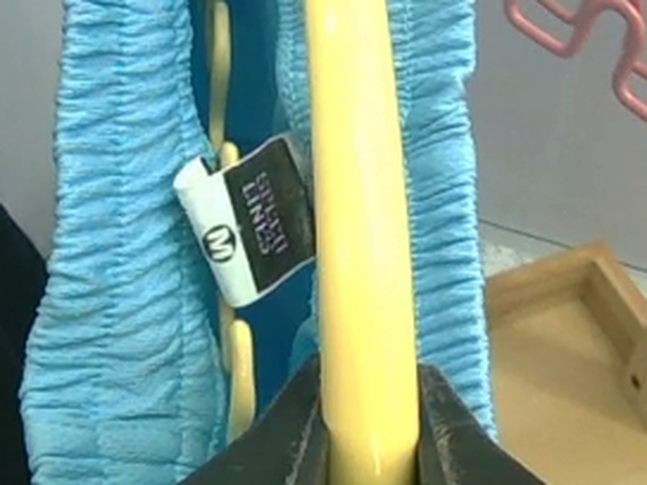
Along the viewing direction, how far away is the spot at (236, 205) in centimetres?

roughly 18.2 cm

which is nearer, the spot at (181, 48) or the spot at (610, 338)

the spot at (181, 48)

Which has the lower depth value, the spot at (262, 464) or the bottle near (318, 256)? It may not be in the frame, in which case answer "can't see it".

can't see it

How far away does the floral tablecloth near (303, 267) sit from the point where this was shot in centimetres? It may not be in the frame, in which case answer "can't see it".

can't see it

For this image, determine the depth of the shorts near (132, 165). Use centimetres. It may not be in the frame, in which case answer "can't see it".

roughly 17.7 cm

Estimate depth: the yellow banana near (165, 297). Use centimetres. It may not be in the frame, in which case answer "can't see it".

can't see it

